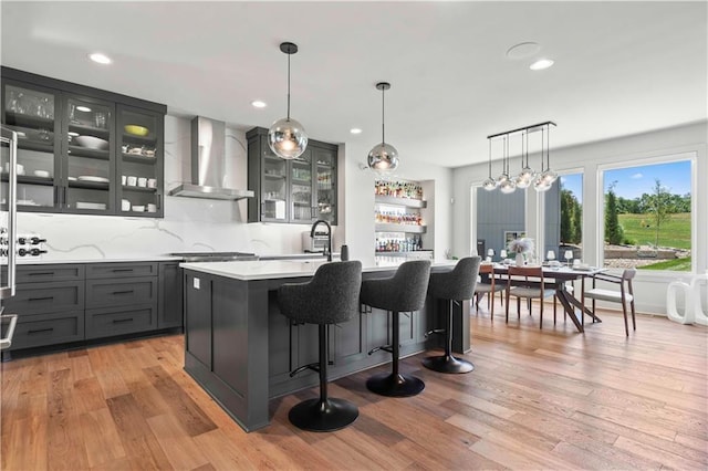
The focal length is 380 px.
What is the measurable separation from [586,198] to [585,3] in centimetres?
448

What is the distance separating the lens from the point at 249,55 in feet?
10.3

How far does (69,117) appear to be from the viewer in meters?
3.82

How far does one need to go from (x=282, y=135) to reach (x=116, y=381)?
224cm

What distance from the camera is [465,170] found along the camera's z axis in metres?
8.00

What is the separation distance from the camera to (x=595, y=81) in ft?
12.1

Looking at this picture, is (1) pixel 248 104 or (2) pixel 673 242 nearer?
(1) pixel 248 104

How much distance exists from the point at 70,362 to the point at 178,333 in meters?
1.09

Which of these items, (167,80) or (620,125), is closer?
(167,80)

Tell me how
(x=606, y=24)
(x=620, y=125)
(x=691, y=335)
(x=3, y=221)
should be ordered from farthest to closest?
(x=620, y=125) > (x=691, y=335) > (x=3, y=221) > (x=606, y=24)

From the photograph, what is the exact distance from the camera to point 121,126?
4.11 metres

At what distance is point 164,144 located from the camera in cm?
450

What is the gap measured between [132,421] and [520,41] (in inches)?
148

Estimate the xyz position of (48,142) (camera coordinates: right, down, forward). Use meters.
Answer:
(-3.05, -0.93, 3.76)

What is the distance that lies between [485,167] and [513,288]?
3.44m

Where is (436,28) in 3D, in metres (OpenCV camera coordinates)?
(0.60, -1.52, 2.76)

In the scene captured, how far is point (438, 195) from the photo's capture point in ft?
26.2

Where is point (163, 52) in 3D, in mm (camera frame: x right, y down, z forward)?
(-1571, -1507, 3100)

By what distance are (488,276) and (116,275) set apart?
4702 millimetres

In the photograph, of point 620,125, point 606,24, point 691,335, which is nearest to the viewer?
point 606,24

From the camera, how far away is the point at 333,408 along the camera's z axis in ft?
7.63

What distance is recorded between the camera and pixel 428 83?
3.73 m

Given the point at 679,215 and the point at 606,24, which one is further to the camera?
the point at 679,215
